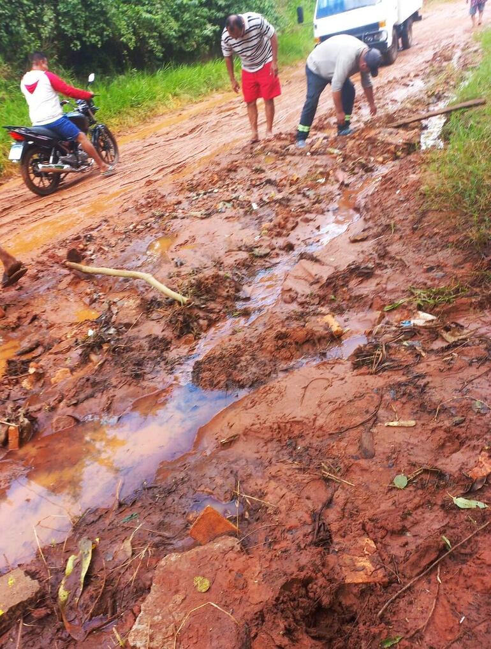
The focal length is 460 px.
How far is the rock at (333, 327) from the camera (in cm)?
334.6
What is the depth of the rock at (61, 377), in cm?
338.5
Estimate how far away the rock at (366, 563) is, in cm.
184.6
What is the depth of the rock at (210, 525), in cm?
214.1
